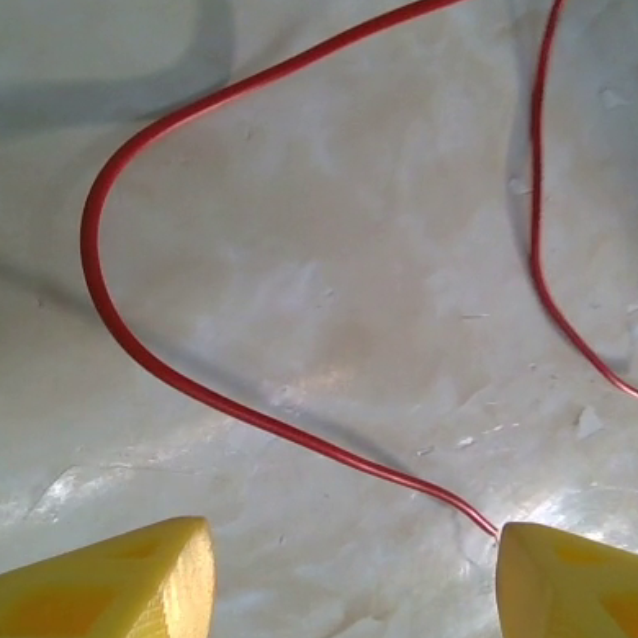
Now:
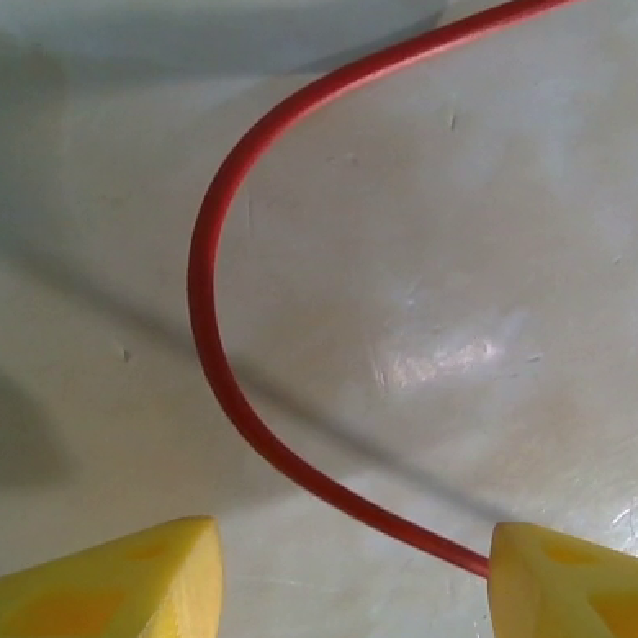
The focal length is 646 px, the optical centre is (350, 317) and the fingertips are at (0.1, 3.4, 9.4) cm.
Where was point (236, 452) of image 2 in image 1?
[124, 368]
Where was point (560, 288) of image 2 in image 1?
[339, 243]
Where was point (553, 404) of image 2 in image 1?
[349, 327]
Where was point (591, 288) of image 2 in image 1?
[361, 242]
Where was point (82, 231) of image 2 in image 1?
[3, 225]
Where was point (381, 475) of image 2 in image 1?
[235, 383]
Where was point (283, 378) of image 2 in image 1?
[156, 315]
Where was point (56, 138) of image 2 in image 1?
out of view
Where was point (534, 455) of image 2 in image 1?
[341, 366]
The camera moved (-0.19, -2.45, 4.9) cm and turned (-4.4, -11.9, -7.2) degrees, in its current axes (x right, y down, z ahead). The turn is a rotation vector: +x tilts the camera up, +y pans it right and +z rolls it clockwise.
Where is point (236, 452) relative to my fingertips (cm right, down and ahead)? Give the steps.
In image 1: (124, 368)
Lens distortion: small
Corrected for the turn = (124, 368) rotated by (4.4, 11.9, 7.2) degrees = (265, 298)
Disparity in y = 298 - 452 = -154 px
Pixels from centre = 298 - 317 = -19 px
Depth = (focal length × move down - pixels from centre × move ahead) / disparity = (646 × (-2.45) - (-19) × 4.9) / (-154) = (-1582.7 - (-93.1)) / (-154) = -1489.6 / (-154) = 9.7 cm
Right of the camera = (x - centre x) × depth / focal length = (236 - 350) × 9.7 / 646 = -1.7 cm
Down from the camera = (y - centre y) × depth / focal length = (452 - 317) × 9.7 / 646 = 2.0 cm
From the fingertips = (right, down, depth) - fingertips = (-1.7, 2.0, 9.7) - (0.1, 3.4, 9.4) = (-1.8, -1.4, 0.3) cm
Is that point where the fingertips would close? maybe
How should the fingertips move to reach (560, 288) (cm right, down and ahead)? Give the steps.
In image 1: (339, 243)
Lens distortion: small
Corrected for the turn = (339, 243) rotated by (4.4, 11.9, 7.2) degrees = (488, 198)
Disparity in y = 198 - 288 = -90 px
Pixels from centre = 198 - 317 = -119 px
Depth = (focal length × move down - pixels from centre × move ahead) / disparity = (646 × (-2.45) - (-119) × 4.9) / (-90) = (-1582.7 - (-583.1)) / (-90) = -999.6 / (-90) = 11.1 cm
Right of the camera = (x - centre x) × depth / focal length = (560 - 350) × 11.1 / 646 = 3.6 cm
Down from the camera = (y - centre y) × depth / focal length = (288 - 317) × 11.1 / 646 = -0.5 cm
From the fingertips = (right, down, depth) - fingertips = (3.6, -0.5, 11.1) - (0.1, 3.4, 9.4) = (3.5, -3.9, 1.7) cm
Is that point where the fingertips would close? no
